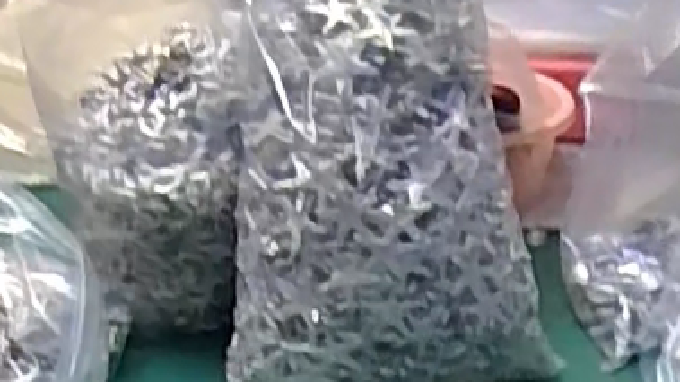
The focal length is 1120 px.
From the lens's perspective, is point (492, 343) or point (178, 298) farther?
point (178, 298)

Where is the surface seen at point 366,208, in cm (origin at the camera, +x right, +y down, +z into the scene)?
(1.2, 0.8, 50.9)

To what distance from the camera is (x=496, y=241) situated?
0.543 meters

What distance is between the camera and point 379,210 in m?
0.509

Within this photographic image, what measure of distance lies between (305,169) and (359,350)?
0.298ft

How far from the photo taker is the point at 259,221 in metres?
0.538

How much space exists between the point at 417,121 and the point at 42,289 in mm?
220

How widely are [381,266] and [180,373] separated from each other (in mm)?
164

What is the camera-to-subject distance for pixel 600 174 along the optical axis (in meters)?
0.812

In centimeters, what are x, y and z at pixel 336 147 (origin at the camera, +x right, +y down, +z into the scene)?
(-0.2, -2.0, 51.3)

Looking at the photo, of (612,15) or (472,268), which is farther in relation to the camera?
(612,15)

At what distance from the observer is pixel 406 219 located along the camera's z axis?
20.15 inches

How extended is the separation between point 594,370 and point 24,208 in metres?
0.329

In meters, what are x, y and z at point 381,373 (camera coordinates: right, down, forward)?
(0.020, 0.088, 0.543)

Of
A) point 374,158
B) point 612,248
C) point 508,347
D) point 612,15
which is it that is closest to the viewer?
point 374,158

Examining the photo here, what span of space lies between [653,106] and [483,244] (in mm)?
186

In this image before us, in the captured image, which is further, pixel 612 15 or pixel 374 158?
pixel 612 15

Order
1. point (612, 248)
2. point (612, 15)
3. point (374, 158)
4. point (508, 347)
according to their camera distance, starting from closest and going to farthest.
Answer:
point (374, 158) → point (508, 347) → point (612, 248) → point (612, 15)

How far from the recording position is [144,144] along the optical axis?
0.560 meters

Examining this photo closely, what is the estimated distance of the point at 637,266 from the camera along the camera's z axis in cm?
66.0

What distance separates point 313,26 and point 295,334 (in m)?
0.148

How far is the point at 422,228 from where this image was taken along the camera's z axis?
51.8cm

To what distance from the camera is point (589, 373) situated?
2.107 ft
